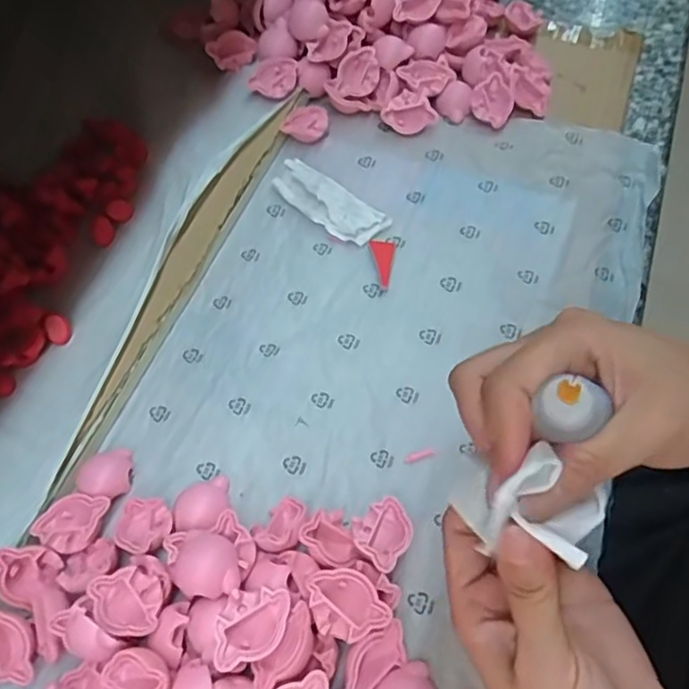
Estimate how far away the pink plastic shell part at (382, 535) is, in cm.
29.8
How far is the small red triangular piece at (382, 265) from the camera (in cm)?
38.3
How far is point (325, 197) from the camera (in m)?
0.40
